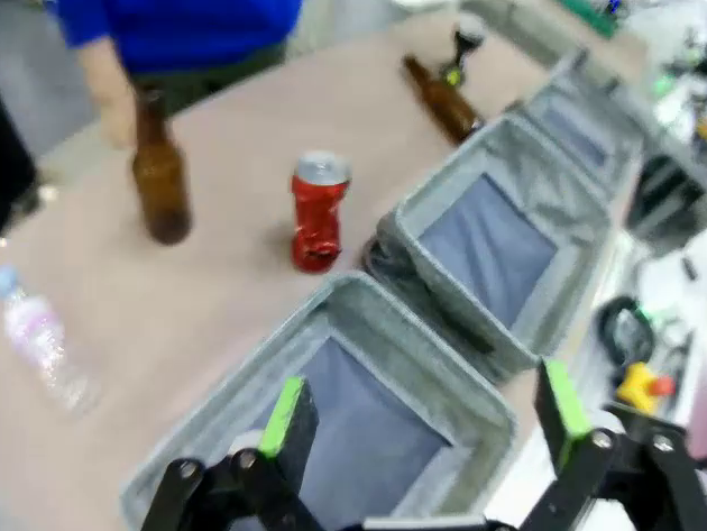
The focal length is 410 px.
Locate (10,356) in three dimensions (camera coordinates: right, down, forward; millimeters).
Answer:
(-359, 94, 310)

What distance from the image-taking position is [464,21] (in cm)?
58.0

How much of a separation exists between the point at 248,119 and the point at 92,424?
42.2 centimetres

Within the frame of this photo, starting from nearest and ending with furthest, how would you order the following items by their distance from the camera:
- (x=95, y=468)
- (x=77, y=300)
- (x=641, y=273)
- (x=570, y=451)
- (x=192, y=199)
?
(x=570, y=451)
(x=95, y=468)
(x=77, y=300)
(x=192, y=199)
(x=641, y=273)

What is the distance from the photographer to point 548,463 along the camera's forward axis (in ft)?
1.765

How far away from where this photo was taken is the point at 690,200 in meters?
1.345

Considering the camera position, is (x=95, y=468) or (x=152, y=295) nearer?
(x=95, y=468)

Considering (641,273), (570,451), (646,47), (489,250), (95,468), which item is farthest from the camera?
(646,47)

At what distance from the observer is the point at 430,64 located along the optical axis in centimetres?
69.3

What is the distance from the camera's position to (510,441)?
313mm

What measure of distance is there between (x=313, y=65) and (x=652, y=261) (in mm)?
857

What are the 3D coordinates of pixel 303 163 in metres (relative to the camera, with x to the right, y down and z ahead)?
(-0.045, -0.092, 0.357)

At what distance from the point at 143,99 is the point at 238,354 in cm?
24.9

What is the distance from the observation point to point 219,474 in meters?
0.093

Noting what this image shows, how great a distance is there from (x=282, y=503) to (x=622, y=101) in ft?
6.351

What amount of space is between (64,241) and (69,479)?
257 mm

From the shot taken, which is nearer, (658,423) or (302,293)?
(302,293)

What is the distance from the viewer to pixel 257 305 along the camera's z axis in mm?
409

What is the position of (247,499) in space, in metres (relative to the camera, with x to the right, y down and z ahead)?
(-0.025, 0.055, 0.083)

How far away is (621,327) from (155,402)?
0.793 meters

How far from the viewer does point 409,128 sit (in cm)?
58.8

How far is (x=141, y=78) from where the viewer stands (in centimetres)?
53.5

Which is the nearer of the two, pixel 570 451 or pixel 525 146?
pixel 570 451
